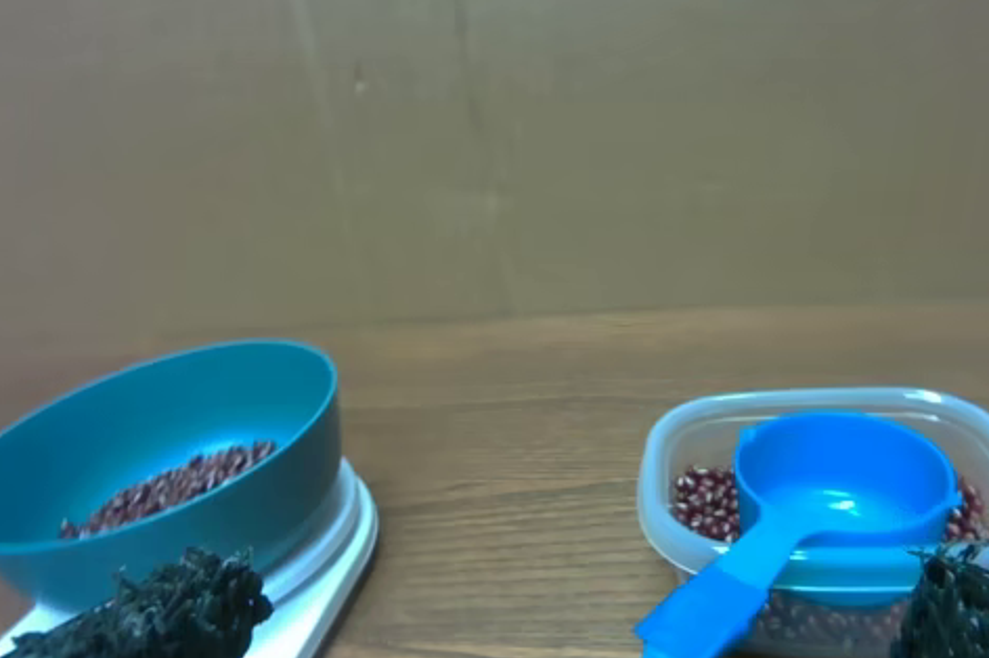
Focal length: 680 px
Prompt: Sideways adjustment for the blue scoop?
1: 5 inches to the left
2: 5 inches to the right
Response: 2: 5 inches to the right

Prompt: The gripper needs to line up with the round teal bowl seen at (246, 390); what side-to-side move does that take?
1: 8 inches to the right
2: 8 inches to the left
Response: 2: 8 inches to the left

Prompt: please estimate depth for the round teal bowl
1: 16 inches
2: 33 inches
Response: 1: 16 inches

Prompt: What is the projected distance from the fingertips to the blue scoop along the approach direction?
1: 13 inches
2: 8 inches
Response: 2: 8 inches

